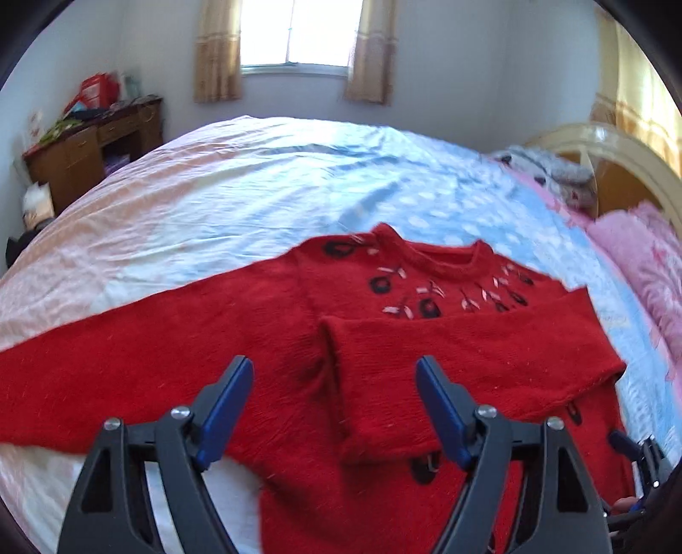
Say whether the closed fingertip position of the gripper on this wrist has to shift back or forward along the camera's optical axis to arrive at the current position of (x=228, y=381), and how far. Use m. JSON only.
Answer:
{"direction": "back", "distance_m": 0.041}

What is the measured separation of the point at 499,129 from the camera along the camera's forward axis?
4.929 feet

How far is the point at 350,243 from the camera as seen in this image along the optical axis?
255 millimetres

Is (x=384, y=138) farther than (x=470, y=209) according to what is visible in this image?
Yes

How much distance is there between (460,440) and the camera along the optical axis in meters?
0.064

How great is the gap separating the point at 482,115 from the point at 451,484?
2444mm

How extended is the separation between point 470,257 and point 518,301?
8.1cm

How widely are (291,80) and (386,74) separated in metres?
0.703

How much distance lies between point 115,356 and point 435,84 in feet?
7.531

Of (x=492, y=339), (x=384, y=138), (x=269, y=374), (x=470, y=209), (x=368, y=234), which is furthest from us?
(x=384, y=138)

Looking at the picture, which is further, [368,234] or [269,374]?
[368,234]

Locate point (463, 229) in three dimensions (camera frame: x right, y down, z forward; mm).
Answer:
(195, -92, 347)

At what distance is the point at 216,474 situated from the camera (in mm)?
109

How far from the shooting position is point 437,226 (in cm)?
34.1

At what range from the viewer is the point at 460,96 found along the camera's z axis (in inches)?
57.81

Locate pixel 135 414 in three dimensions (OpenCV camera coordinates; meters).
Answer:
(-0.123, 0.077, 0.114)

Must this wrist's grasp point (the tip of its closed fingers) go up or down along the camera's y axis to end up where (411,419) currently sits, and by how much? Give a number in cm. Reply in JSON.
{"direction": "down", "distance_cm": 4.1}

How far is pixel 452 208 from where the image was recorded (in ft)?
1.297

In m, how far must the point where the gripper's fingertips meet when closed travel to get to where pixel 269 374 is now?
0.050

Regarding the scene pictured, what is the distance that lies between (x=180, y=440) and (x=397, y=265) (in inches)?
9.25

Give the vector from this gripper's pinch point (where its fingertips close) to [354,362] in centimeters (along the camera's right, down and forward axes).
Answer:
(1.3, 1.0, 2.6)

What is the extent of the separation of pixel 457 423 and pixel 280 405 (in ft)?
0.340

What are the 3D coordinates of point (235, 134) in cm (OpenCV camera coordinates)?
(-31.7, -50.5, 68.9)

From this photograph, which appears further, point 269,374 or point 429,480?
point 269,374

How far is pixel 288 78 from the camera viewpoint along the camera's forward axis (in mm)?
1454

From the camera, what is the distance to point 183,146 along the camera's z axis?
0.552m

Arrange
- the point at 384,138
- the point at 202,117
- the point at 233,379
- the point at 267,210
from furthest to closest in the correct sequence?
1. the point at 202,117
2. the point at 384,138
3. the point at 267,210
4. the point at 233,379
